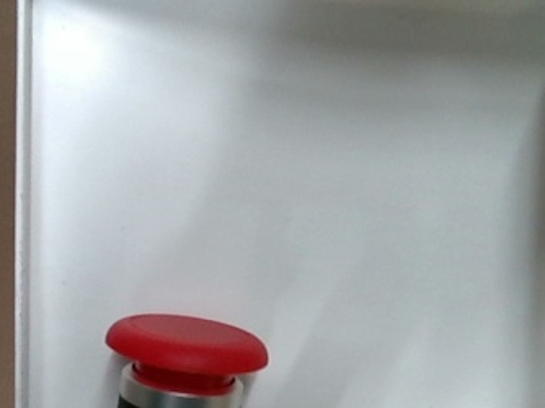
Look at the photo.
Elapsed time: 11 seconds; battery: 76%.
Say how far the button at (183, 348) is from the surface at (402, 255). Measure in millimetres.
64

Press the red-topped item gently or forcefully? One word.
Gently

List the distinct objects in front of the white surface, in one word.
Button

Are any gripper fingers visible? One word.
No

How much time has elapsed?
11 seconds have elapsed.

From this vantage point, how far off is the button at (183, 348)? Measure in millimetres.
130

